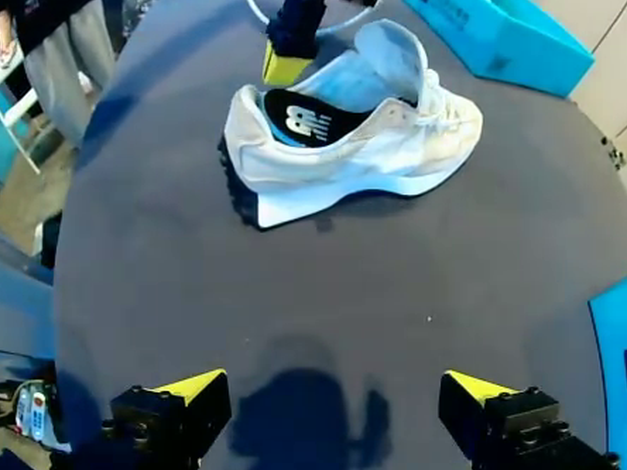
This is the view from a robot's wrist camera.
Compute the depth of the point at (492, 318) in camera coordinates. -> It's roughly 248 mm from the lens.
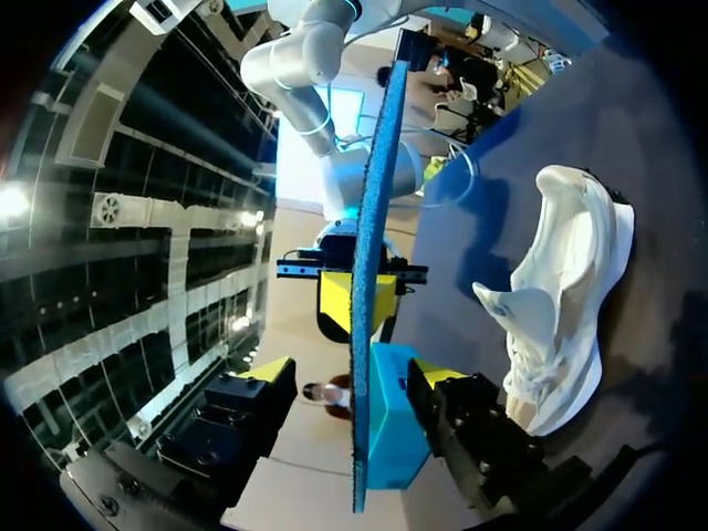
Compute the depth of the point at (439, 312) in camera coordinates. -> It's roughly 595 mm from the lens.
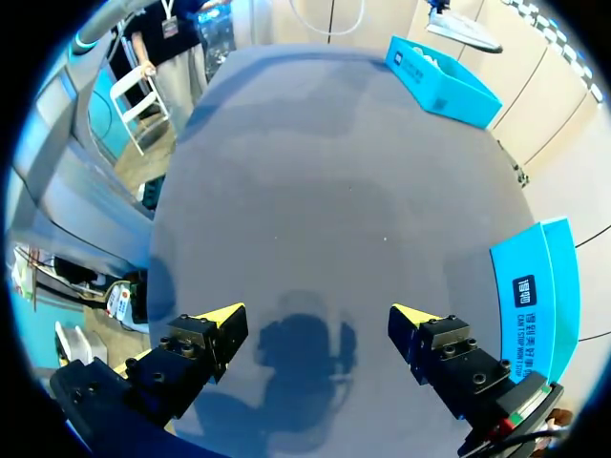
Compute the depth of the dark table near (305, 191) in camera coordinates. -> It's roughly 314 mm from the lens.
